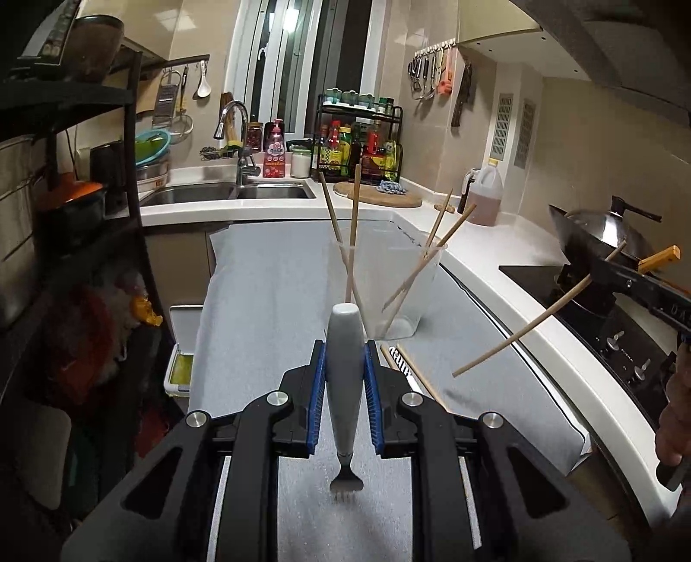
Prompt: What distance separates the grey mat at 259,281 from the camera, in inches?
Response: ~19.0 inches.

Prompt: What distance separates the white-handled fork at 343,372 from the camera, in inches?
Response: ~4.2 inches.

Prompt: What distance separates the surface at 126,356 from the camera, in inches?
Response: ~23.2 inches.

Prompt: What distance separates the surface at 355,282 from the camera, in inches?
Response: ~12.7 inches.

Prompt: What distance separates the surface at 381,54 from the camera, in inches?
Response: ~39.8 inches.

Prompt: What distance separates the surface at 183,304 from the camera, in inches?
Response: ~31.7 inches.

